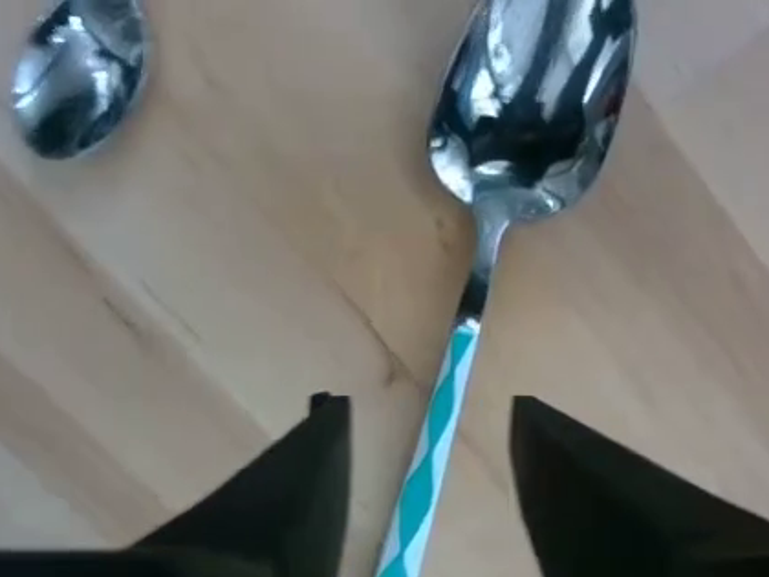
Question: How far must I translate sideways so my jaws align with the striped spoon at (502, 218)? Tell me briefly.
Answer: About 0.7 inches right, I think.

Question: Would the gripper still be short of the striped spoon at (502, 218) after advancing 4 inches in the direction it points? True or false?
Answer: False.

Question: Based on the wrist camera, what up or down move of the end effector aligns it with the striped spoon at (502, 218)? Tell me briefly.
Answer: 1.2 inches up relative to the gripper axis.

